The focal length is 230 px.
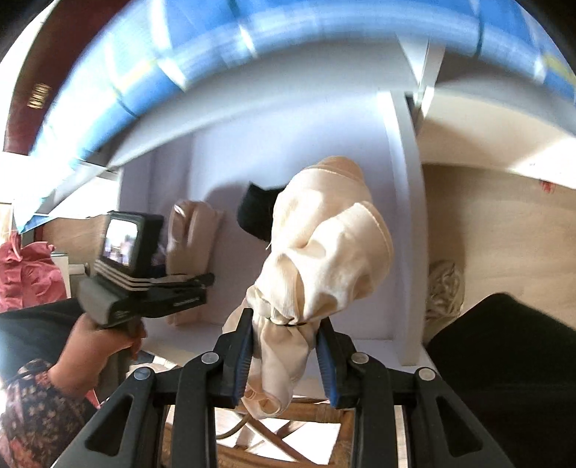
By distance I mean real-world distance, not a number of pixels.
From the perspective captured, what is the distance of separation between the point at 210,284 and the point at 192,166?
219mm

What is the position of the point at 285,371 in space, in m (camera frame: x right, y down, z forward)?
(-0.001, 0.060, 0.087)

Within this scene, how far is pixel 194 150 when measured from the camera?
1.274 ft

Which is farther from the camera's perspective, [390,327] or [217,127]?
[217,127]

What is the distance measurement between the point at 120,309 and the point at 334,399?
239 millimetres

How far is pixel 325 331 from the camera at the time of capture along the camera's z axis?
0.304 feet

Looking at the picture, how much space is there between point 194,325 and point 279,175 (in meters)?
0.28

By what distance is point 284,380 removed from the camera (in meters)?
0.09

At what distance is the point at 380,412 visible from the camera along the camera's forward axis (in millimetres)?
46

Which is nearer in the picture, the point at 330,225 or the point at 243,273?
the point at 330,225

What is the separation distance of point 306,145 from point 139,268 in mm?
277

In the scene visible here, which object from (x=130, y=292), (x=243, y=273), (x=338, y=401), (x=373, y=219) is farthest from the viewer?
(x=243, y=273)

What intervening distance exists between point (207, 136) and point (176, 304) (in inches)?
11.85

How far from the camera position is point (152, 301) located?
0.736ft

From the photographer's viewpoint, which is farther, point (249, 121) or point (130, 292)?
point (249, 121)

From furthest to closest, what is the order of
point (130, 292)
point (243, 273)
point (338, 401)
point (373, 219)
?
point (243, 273) → point (130, 292) → point (373, 219) → point (338, 401)

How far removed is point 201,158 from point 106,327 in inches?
12.56

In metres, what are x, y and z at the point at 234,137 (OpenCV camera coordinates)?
(-0.092, -0.169, 0.363)

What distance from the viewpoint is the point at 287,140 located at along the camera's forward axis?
13.02 inches

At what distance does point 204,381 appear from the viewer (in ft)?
0.19

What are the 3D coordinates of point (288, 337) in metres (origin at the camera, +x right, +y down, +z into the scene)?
(0.000, 0.044, 0.091)

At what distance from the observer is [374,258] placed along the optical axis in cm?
8.5

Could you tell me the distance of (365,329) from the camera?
27.5 cm
